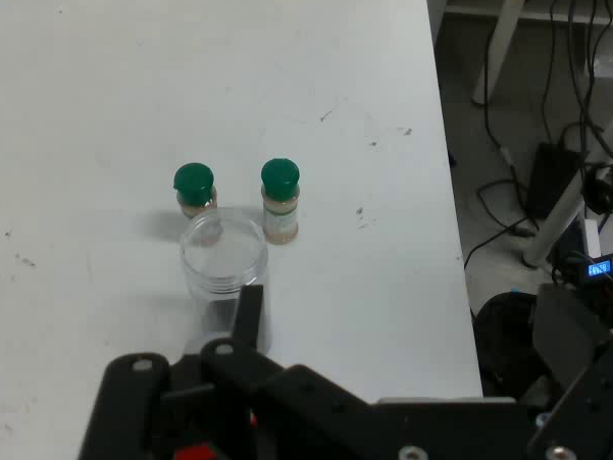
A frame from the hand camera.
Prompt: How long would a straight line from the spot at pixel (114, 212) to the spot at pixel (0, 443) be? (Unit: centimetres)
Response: About 24.9 cm.

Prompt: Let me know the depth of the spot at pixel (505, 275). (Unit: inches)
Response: About 49.2 in.

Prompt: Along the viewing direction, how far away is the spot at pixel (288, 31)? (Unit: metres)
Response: About 0.828 m.

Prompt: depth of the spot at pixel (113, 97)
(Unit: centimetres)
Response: About 75.3 cm.

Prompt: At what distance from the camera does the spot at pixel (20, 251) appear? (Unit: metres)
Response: About 0.636 m.

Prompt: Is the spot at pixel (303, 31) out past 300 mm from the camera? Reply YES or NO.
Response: YES.

